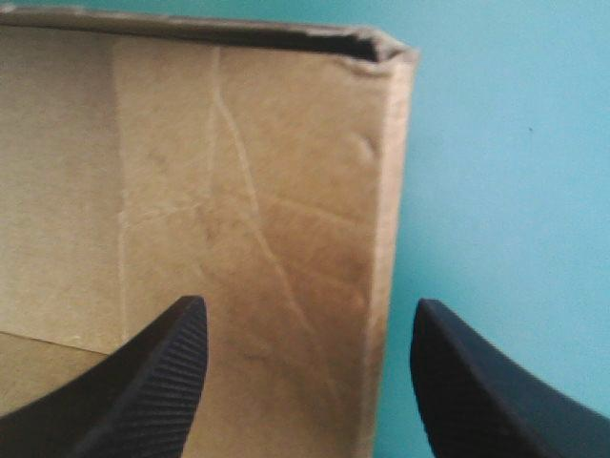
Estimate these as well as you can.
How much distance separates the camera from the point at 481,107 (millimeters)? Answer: Roughly 251 millimeters.
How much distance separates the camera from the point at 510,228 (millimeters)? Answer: Roughly 242 millimeters.
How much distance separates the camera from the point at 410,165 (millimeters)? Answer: Roughly 254 millimeters.
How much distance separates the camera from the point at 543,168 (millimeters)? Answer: Roughly 242 millimeters.
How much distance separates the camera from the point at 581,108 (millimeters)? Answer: Roughly 242 millimeters.
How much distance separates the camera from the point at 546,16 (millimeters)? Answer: Roughly 251 millimeters.
